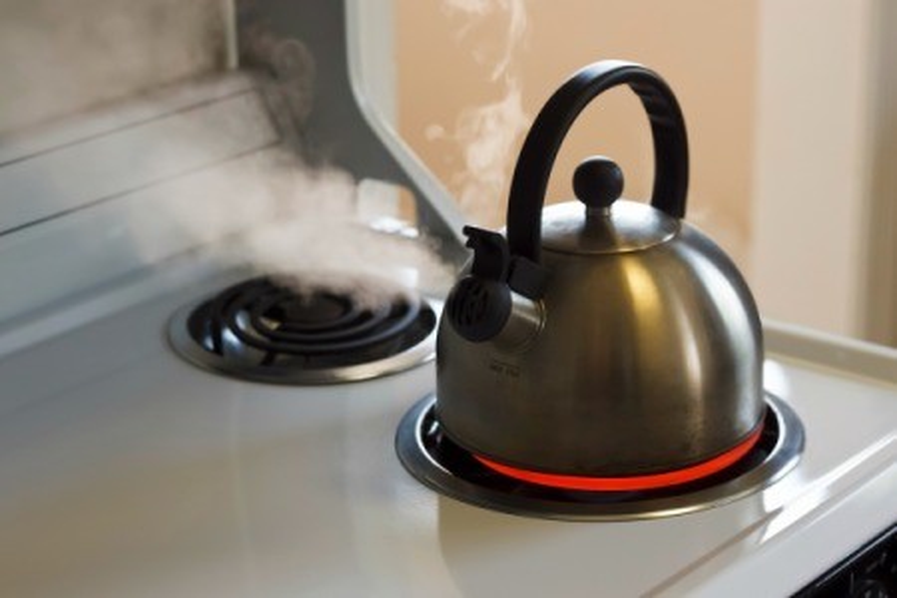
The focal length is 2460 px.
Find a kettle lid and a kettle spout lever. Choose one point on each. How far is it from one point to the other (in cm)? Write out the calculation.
Kettle lid: pixel (602, 216), depth ≈ 135.8 cm
Kettle spout lever: pixel (497, 294), depth ≈ 129.8 cm
Difference across the image ≈ 7.3 cm
Depth difference = 135.8 - 129.8 = 6.0 cm
Distance = √(difference across the image² + depth difference²) = √(7.3² + 6.0²) = 9.4 cm
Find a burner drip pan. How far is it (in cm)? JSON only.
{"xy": [591, 505], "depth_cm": 131.6}
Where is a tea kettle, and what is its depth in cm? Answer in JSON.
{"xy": [600, 317], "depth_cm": 131.0}
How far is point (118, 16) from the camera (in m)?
1.686
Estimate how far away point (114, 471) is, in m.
1.385
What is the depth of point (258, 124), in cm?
174.5
